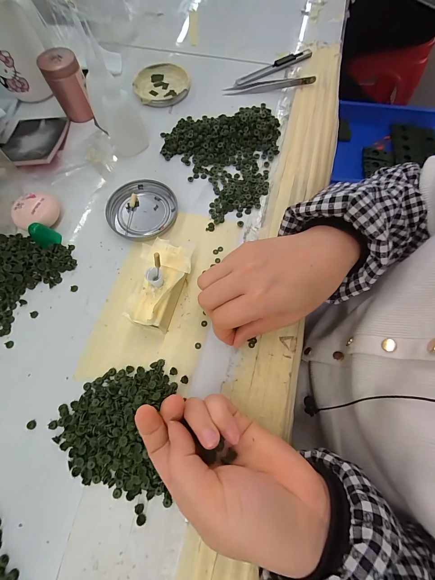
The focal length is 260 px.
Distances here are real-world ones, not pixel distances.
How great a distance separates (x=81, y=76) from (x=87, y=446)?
1.349 feet

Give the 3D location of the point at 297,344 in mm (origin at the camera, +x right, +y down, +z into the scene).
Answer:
(76, 52, 247)

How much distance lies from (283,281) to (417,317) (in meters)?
0.116

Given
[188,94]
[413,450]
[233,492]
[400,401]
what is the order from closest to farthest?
[233,492], [413,450], [400,401], [188,94]

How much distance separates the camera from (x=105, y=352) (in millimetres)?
247

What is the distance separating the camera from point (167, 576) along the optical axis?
191 mm

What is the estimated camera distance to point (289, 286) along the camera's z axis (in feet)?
0.642

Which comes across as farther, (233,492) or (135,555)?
(135,555)

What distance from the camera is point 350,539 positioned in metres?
0.141

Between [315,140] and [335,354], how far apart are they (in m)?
0.267

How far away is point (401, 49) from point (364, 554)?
4.516 ft

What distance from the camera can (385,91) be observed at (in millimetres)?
1308

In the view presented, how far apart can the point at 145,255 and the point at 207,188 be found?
12.6cm

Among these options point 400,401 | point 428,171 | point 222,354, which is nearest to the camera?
point 400,401

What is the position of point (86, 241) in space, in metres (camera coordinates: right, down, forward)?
(-0.148, -0.055, 0.292)

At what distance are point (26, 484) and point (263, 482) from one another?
19.7cm

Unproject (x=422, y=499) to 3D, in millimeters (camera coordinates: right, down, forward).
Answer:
(128, 131, 162)

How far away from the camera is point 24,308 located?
10.39 inches

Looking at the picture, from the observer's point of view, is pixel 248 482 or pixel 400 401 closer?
pixel 248 482

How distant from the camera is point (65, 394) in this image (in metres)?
0.234

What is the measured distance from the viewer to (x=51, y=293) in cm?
27.0

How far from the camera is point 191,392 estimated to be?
23.2 cm

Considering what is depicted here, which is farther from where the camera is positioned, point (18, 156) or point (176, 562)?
point (18, 156)
